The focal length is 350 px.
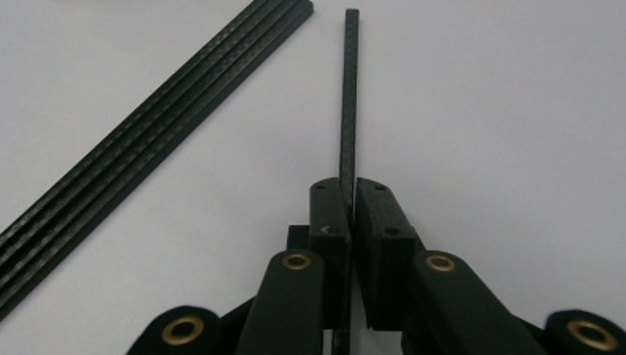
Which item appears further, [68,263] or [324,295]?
[68,263]

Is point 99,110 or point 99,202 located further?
point 99,110

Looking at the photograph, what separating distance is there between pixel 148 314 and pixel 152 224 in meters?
0.030

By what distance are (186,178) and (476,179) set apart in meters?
0.105

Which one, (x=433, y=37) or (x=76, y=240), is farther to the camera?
(x=433, y=37)

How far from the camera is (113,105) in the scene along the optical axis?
144mm

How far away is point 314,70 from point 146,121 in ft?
0.235

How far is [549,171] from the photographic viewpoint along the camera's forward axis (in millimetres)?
123

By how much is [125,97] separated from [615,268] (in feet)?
0.622

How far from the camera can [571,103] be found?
0.136 m

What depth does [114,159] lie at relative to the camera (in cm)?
12.8

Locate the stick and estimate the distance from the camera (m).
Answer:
[347, 92], 0.140 m

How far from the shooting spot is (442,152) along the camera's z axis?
0.128 metres

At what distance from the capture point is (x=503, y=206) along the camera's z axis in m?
0.118

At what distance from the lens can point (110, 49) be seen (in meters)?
0.159

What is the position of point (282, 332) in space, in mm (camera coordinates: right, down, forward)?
(-4, 23, 50)

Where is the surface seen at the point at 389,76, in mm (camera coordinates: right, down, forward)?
(32, -42, 145)

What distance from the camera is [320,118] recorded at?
0.137 metres
